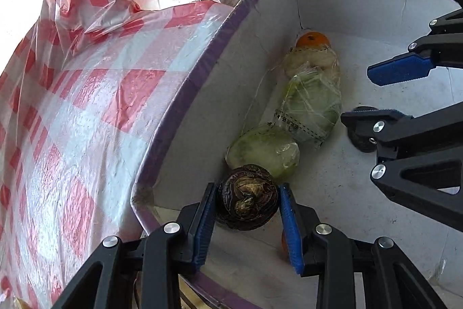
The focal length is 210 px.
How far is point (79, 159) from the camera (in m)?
0.144
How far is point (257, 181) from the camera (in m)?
0.114
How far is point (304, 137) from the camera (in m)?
0.183
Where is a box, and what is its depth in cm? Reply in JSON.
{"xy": [317, 1], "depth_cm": 23.0}
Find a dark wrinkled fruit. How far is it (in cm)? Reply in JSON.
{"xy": [248, 197], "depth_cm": 10.9}
